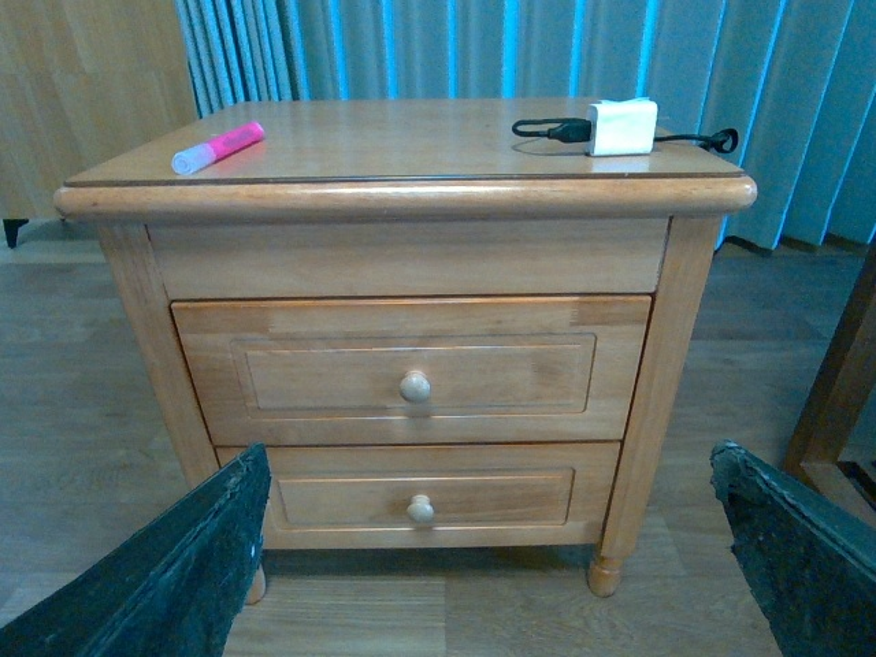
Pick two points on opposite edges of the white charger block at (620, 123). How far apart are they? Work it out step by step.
Real span ~ 3.6 cm
Endpoints: (620, 103), (620, 153)
Span in pixels = 153 - 103 = 50 px
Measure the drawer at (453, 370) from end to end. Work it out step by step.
Real span ~ 36.7 cm
Endpoints: (191, 374), (635, 368)
Span in pixels = sqrt((635 - 191)**2 + (374 - 368)**2) = 444 px
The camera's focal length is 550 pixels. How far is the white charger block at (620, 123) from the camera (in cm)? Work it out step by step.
Depth = focal length * real span / span in pixels = 550 * 3.6 / 50 = 39.6 cm
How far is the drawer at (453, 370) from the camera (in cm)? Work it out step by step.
Depth = focal length * real span / span in pixels = 550 * 36.7 / 444 = 45.5 cm
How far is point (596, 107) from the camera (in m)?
0.399
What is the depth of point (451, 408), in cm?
47.0
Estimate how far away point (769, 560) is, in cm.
8.3
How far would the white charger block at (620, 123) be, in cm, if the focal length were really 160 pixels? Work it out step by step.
Depth = focal length * real span / span in pixels = 160 * 3.6 / 50 = 11.5 cm
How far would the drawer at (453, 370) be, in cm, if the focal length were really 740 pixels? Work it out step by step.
Depth = focal length * real span / span in pixels = 740 * 36.7 / 444 = 61.2 cm
